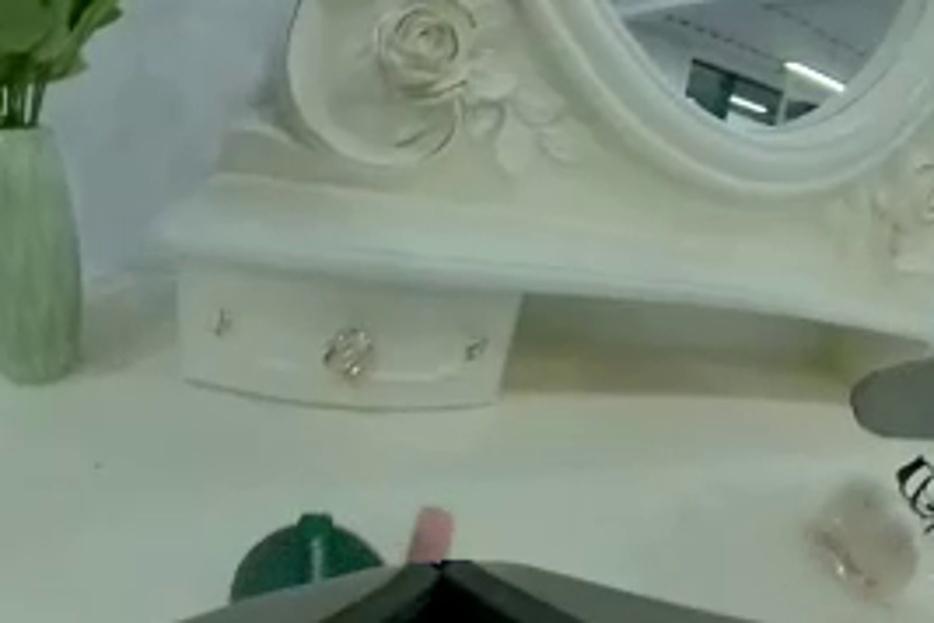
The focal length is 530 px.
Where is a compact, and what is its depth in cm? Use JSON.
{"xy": [302, 554], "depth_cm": 16.6}
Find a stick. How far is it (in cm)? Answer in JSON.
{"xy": [432, 530], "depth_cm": 20.2}
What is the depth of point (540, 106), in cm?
33.7
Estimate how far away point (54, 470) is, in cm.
19.0
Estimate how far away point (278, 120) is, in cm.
31.6
